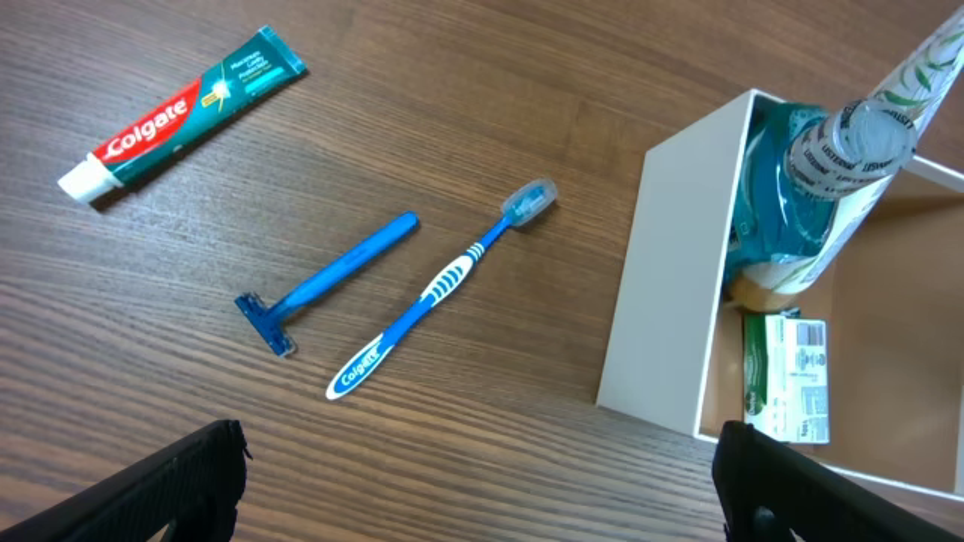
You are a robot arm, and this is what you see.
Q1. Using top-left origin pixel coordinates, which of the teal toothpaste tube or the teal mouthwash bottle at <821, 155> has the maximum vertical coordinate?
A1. The teal mouthwash bottle.

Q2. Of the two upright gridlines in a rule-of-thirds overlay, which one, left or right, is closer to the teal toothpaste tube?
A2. Left.

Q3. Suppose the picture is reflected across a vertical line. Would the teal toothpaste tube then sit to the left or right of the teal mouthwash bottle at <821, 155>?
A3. Right.

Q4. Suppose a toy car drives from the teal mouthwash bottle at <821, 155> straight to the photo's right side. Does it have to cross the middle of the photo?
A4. No.

